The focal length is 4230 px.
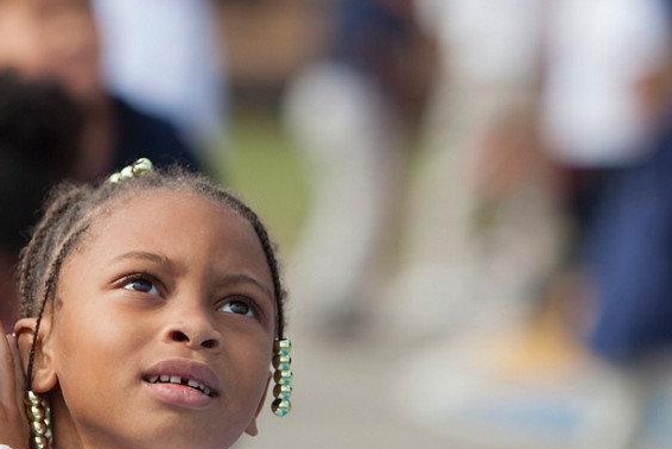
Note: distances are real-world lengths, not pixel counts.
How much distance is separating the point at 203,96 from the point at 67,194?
1164 cm

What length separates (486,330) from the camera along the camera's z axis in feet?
81.8

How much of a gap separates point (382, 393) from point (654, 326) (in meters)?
7.46

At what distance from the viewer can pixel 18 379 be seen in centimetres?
472

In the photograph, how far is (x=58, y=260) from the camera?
4.83 meters

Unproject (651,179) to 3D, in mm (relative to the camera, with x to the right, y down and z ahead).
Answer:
(1089, -154, 14660)

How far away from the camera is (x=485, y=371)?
2280cm

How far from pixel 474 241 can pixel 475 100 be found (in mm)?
1071

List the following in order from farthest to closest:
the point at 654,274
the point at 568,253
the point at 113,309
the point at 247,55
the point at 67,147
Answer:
the point at 247,55 → the point at 568,253 → the point at 654,274 → the point at 67,147 → the point at 113,309

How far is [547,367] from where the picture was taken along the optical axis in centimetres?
2294

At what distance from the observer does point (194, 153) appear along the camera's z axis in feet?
31.3

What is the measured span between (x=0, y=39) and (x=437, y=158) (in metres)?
19.0

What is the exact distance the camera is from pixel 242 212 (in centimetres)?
484

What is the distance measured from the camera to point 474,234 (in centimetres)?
2706

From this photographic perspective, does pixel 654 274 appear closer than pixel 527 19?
Yes

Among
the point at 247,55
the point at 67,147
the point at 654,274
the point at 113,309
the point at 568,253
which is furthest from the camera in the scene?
the point at 247,55

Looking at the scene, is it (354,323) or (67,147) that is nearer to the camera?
(67,147)

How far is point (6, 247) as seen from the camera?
6.59 meters

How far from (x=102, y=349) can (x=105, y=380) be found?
0.03 m

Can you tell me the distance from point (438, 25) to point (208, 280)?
23.1 meters

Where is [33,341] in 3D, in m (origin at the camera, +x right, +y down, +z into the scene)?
(-0.34, 0.13, 4.82)

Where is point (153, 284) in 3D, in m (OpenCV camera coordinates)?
(-0.20, 0.07, 4.64)

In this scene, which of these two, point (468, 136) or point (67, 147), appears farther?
point (468, 136)
